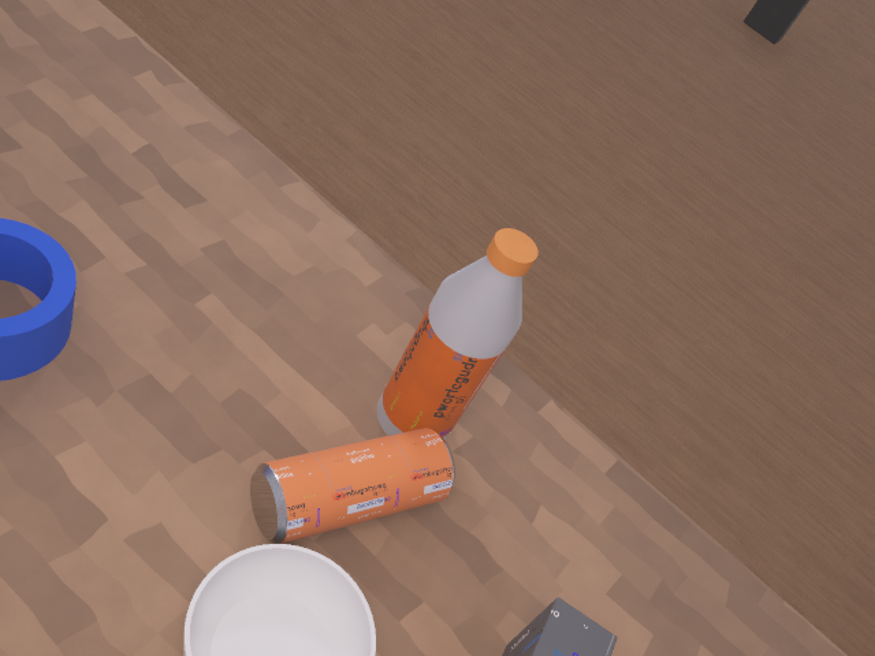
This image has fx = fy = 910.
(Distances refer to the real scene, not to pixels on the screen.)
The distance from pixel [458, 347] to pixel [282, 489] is 14.6 cm.
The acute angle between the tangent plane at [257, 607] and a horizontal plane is 0°.
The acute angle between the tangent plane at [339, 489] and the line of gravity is 61°.
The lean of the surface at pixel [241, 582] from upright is 43°.
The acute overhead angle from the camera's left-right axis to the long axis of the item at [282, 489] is 26°.
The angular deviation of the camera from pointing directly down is 46°.
